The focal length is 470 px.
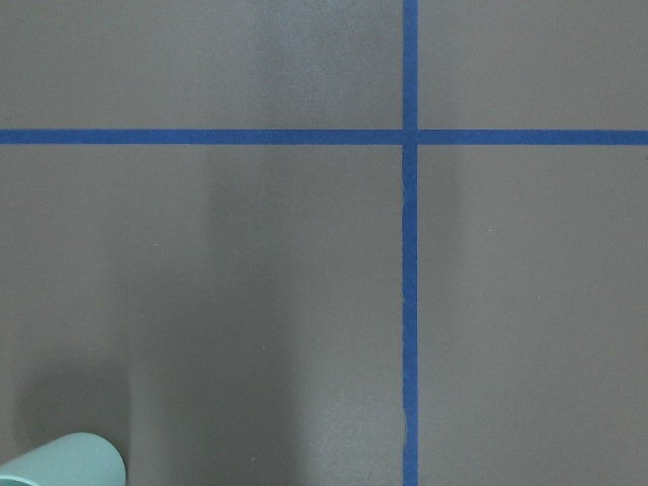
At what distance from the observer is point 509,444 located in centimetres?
30.8

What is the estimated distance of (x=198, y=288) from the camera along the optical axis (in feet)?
1.014

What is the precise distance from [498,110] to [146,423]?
31.2 cm

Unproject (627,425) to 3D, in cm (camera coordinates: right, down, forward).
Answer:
(20.1, 12.3, 30.8)

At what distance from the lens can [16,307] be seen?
1.012 ft

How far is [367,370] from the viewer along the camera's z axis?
309 millimetres

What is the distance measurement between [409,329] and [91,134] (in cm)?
24.8

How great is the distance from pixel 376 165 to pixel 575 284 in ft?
0.505

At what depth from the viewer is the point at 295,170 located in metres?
0.311

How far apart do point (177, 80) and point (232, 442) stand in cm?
24.3

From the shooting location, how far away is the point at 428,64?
12.31 inches

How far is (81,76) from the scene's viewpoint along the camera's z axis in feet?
1.023

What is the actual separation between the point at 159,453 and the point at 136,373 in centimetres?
5.5

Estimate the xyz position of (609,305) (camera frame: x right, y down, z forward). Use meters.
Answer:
(0.189, 0.043, 0.310)

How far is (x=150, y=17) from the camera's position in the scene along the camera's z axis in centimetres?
31.3

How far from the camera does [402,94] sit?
312 mm

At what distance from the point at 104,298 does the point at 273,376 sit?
0.123 meters

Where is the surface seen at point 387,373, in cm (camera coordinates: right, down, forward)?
(4.2, 8.7, 30.9)
